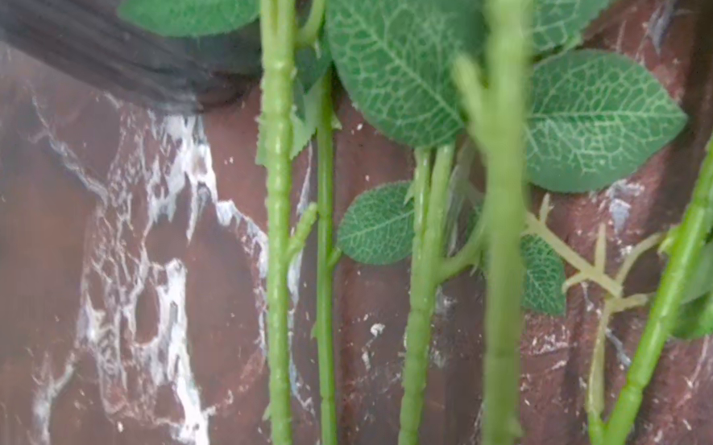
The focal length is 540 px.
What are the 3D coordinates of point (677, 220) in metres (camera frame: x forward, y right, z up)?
(0.117, 0.076, 0.001)

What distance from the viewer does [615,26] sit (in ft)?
0.442

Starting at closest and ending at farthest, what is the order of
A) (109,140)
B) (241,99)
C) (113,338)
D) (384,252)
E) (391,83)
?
(391,83) → (384,252) → (241,99) → (113,338) → (109,140)

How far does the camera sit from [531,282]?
0.133 meters

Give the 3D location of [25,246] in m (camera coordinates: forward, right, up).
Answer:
(0.349, -0.183, -0.016)

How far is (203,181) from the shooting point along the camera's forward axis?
244 mm

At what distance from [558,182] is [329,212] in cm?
8.2

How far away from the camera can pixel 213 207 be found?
0.237 meters

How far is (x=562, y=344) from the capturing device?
0.132 metres

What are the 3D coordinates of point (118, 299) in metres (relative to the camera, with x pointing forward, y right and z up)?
(0.278, -0.109, -0.036)

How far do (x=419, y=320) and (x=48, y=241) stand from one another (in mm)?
268

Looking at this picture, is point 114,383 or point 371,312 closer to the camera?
point 371,312

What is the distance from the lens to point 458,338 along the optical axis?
0.153m

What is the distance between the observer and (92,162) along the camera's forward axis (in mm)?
307

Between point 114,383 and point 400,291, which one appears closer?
point 400,291

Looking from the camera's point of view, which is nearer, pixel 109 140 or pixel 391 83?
pixel 391 83

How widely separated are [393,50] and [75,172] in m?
0.248

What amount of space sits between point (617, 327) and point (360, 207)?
2.84 inches

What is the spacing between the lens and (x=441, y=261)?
0.436ft

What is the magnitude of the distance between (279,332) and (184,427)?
0.109 meters

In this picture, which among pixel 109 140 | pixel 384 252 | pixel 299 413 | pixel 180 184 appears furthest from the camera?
pixel 109 140

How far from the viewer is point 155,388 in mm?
250

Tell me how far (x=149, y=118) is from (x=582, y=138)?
0.213 metres
